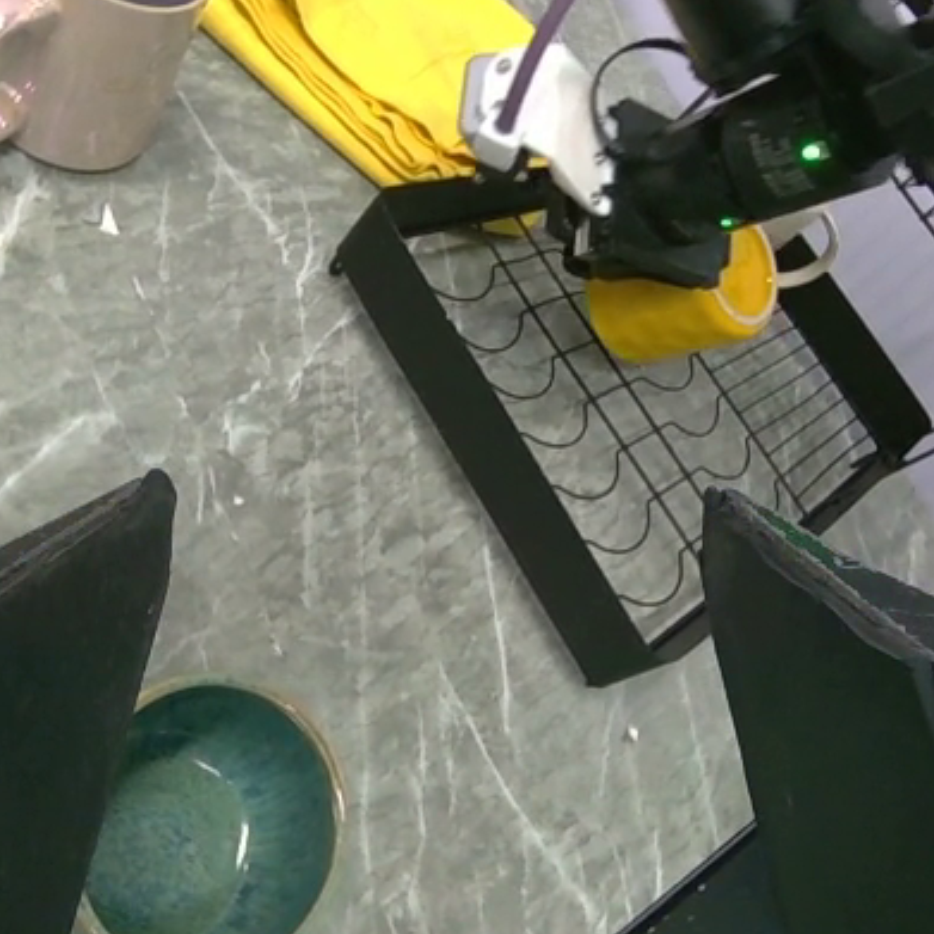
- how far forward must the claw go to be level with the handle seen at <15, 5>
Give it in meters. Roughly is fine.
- Approx. 0.29 meters.
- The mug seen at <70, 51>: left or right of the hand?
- Left.
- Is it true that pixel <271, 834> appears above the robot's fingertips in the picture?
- No.
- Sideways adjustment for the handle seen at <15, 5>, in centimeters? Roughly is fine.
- Left by 19 centimeters.
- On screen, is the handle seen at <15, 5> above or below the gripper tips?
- Above.
